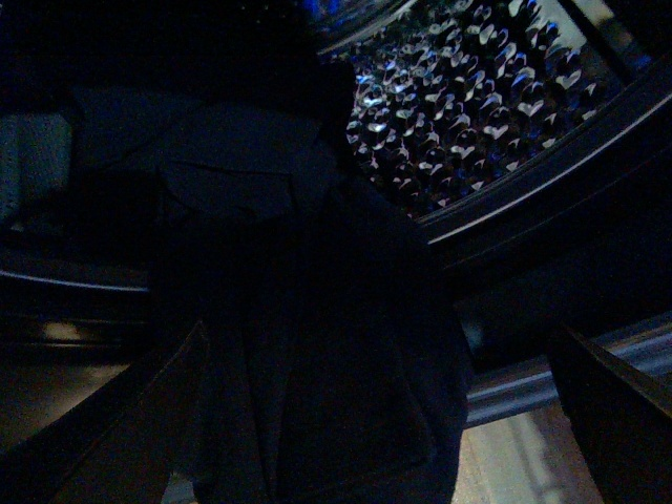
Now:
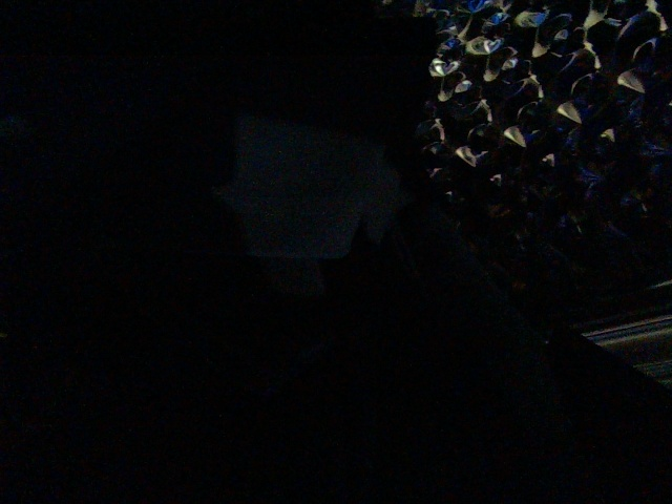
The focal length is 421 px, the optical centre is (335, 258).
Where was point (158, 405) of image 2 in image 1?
on the gripper
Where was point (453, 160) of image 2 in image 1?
[376, 157]
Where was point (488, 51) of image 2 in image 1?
[397, 91]
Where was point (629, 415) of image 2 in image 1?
on the gripper
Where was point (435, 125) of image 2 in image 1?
[365, 137]
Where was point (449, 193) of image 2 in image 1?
[374, 178]
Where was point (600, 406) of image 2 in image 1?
on the gripper
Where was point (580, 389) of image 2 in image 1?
on the gripper
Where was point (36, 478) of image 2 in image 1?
on the gripper
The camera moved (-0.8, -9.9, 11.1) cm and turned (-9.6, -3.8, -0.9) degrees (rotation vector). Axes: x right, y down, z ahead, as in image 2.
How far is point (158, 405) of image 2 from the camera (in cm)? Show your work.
Same point in image 1: it moves with the camera, so can't triangulate
Depth ≈ 7.9 cm
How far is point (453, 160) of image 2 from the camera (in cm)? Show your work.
Same point in image 1: (376, 157)
Lens distortion: small
With the camera's turn undone = (376, 157) rotated by (9.6, 3.8, 0.9) degrees = (410, 78)
Disparity in y = 78 - 160 = -82 px
Pixels from centre = 78 - 258 = -180 px
Depth = (focal length · move down - pixels from centre · move ahead) / disparity = (421 · (-9.9) - (-180) · 11.1) / (-82) = (-4167.9 - (-1998)) / (-82) = -2169.9 / (-82) = 26.5 cm
